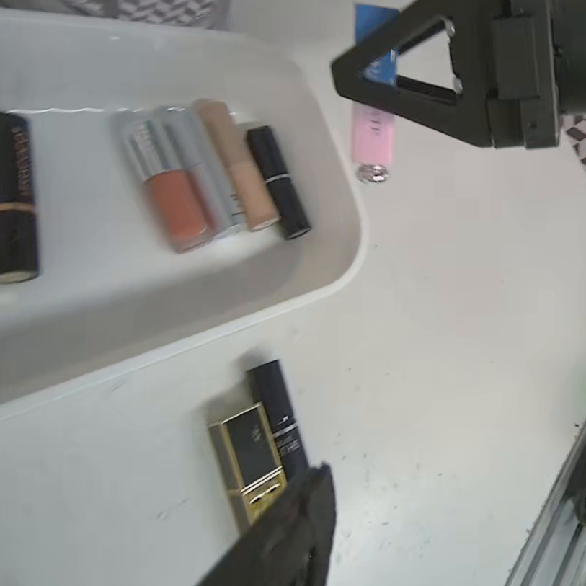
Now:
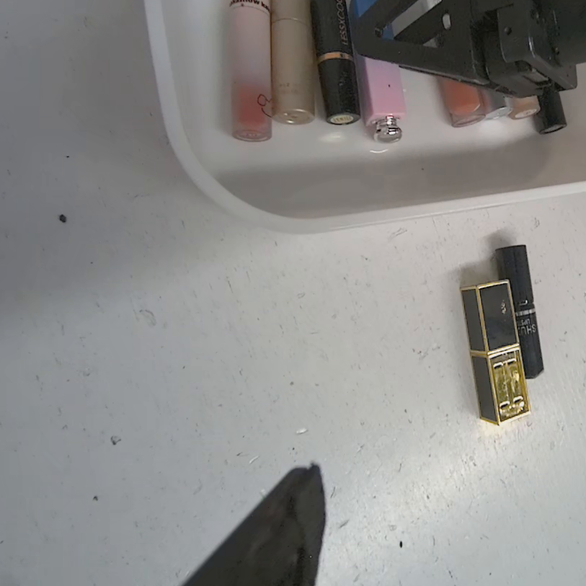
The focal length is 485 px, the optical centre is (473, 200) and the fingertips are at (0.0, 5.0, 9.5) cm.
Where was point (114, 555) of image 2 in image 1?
out of view
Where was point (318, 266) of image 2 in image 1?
out of view
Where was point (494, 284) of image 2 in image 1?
[244, 411]
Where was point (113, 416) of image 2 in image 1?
out of view
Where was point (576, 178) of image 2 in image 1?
[323, 282]
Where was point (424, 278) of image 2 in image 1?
[157, 428]
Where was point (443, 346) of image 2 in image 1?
[192, 497]
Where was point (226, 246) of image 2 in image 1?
out of view
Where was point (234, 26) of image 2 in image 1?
out of view
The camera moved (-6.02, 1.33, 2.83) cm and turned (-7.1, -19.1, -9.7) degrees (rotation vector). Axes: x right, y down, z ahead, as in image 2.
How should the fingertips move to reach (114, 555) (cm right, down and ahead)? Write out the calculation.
In image 1: out of view, so can't triangulate
Depth ≈ 20.6 cm
Right of the camera ≈ -15.5 cm
Down from the camera ≈ 14.1 cm
Offset = (right, down, depth) − fingertips = (-15.5, 14.1, 20.6) − (0.0, 5.0, 9.5) = (-15.5, 9.1, 11.1) cm
Would closing now pinch that exact spot? no
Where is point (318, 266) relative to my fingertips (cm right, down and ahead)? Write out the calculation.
In image 1: out of view, so can't triangulate
Depth ≈ 26.6 cm
Right of the camera ≈ -8.6 cm
Down from the camera ≈ 3.4 cm
Offset = (right, down, depth) − fingertips = (-8.6, 3.4, 26.6) − (0.0, 5.0, 9.5) = (-8.6, -1.6, 17.1) cm
Would closing now pinch that exact spot? no
